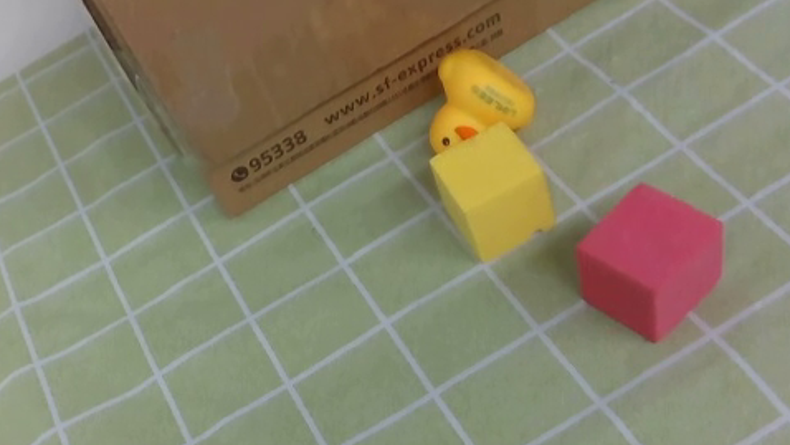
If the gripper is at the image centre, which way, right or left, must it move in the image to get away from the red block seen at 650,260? left
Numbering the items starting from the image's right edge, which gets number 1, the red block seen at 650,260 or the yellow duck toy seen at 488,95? the red block
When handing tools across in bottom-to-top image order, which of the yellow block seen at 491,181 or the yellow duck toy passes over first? the yellow block
